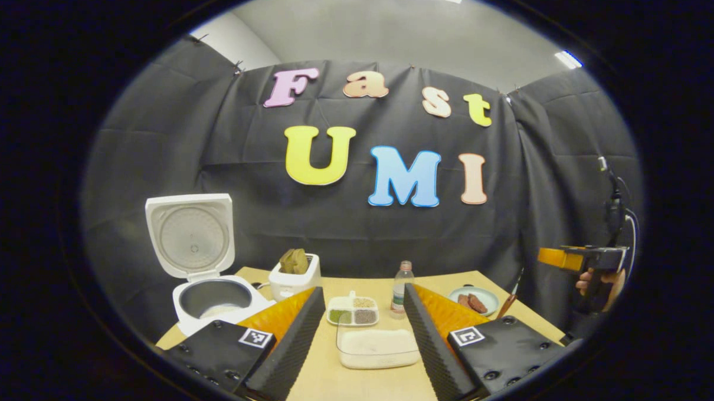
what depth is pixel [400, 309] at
50.7 cm.

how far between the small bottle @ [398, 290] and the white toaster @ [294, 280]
32.2 cm.

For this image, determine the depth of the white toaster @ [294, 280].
49.6 cm.

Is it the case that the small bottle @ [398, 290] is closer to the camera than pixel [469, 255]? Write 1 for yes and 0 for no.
1

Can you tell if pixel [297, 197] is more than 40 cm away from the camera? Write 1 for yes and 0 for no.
1

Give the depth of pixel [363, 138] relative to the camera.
89.4 cm.

